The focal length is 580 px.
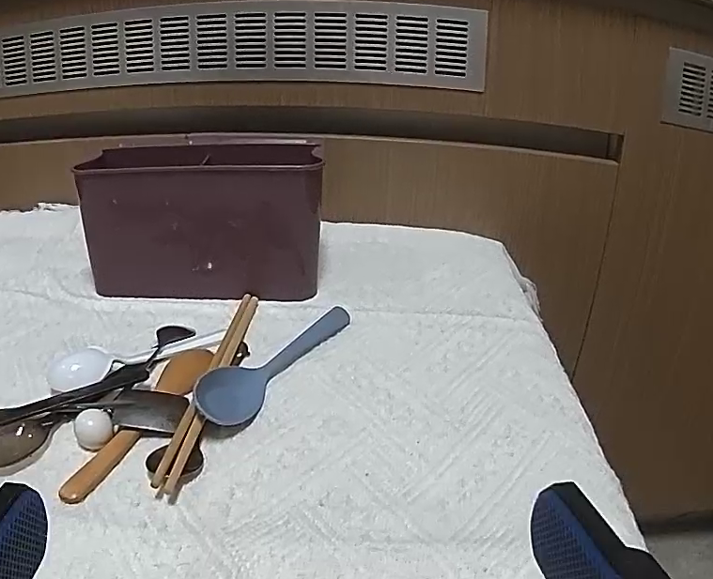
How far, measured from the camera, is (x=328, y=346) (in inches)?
15.09

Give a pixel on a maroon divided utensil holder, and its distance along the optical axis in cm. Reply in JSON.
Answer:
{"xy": [204, 230], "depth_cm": 40.9}

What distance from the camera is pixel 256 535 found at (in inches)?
9.41

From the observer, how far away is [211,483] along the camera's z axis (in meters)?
0.27

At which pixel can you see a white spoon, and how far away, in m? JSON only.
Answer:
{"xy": [79, 368], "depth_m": 0.317}

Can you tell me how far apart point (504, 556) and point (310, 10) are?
47.4cm

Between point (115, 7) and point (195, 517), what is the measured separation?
0.49 m

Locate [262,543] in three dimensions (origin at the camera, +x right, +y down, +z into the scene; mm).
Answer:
(-39, 112, 235)

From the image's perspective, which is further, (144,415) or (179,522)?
(144,415)

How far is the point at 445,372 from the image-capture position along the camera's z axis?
36.3 cm

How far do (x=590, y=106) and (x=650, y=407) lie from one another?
0.40 m

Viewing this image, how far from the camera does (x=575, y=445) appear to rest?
0.30m

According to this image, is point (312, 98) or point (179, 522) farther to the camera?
point (312, 98)

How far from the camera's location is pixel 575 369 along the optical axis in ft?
2.15

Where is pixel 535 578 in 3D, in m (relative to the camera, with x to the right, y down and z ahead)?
(0.082, 0.125, 0.223)

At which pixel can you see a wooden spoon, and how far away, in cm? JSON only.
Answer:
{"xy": [124, 450], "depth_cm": 27.7}

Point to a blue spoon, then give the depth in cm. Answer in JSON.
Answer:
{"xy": [241, 389], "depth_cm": 32.1}

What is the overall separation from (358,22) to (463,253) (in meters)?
0.24

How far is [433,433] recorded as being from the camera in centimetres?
31.0

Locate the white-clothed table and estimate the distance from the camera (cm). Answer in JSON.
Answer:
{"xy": [340, 572], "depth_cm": 22.3}

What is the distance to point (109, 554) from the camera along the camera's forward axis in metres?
0.22

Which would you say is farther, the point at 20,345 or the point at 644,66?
the point at 644,66
